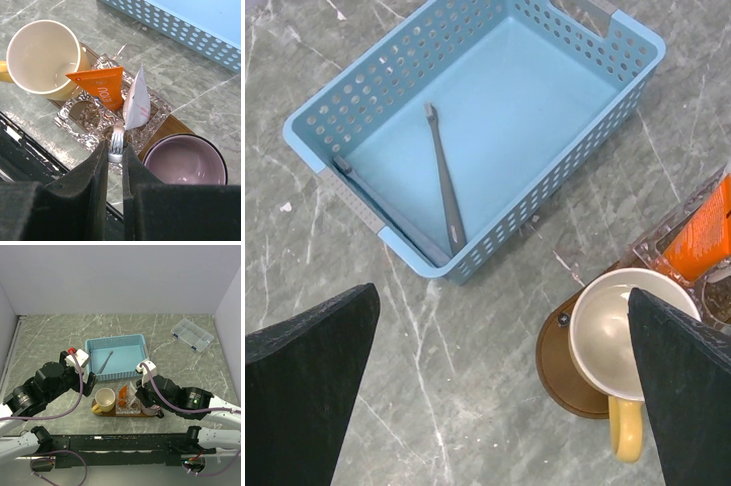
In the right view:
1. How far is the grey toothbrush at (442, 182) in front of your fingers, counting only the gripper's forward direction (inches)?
10 in
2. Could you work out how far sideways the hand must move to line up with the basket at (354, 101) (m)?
left 0.16 m
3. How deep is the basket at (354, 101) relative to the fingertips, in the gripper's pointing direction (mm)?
294 mm
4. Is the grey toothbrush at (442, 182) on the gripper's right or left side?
left
